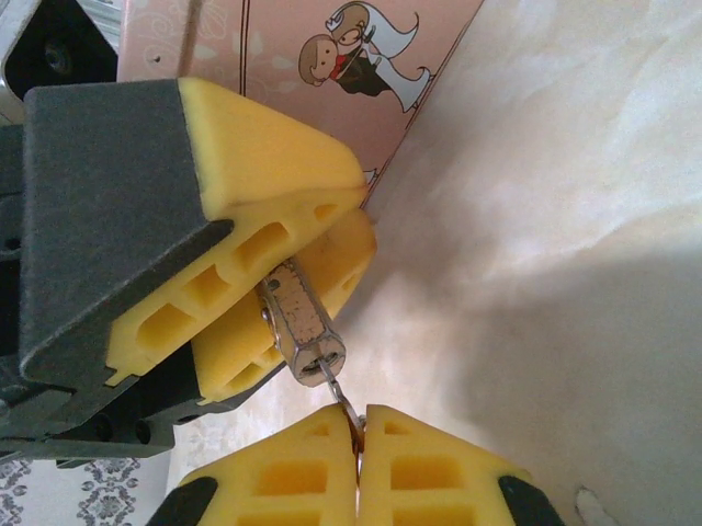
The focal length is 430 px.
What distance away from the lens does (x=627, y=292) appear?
0.072 meters

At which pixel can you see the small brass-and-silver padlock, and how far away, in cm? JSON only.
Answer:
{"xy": [302, 323], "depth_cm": 9.4}

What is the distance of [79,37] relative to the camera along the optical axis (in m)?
0.132

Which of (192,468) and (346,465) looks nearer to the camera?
(346,465)

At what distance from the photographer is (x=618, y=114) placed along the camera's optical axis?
0.078m

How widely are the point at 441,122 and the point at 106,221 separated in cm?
9.4

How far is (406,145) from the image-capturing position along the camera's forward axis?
0.470 ft

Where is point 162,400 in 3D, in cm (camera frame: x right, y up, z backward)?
(-4.7, -3.3, -10.8)

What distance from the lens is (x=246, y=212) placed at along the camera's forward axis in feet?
0.247

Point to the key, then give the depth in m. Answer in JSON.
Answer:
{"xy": [338, 395], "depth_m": 0.093}

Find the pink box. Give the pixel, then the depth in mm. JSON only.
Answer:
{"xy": [306, 66], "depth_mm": 119}

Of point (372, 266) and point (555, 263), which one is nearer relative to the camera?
point (555, 263)

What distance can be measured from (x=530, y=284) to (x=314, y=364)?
1.94 inches

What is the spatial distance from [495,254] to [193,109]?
72 millimetres

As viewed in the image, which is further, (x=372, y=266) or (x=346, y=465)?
(x=372, y=266)

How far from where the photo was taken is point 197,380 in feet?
0.347

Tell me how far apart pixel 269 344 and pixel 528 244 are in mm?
66

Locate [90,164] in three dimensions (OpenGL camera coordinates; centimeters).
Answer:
(-4.6, 1.8, -7.5)

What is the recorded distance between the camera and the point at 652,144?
71 millimetres

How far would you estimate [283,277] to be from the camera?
0.099 metres
